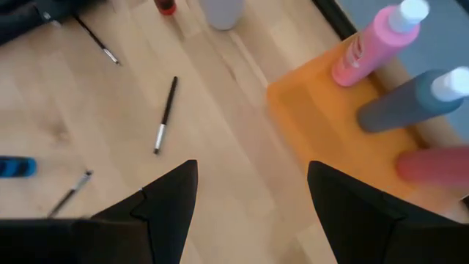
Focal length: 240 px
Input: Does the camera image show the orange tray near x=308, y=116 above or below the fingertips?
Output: above
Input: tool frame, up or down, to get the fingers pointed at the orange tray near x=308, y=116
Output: down
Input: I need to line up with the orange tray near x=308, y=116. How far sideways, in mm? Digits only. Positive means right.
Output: 110
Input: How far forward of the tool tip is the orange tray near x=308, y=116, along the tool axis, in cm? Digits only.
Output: 27.4
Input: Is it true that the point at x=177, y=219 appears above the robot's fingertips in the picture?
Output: no
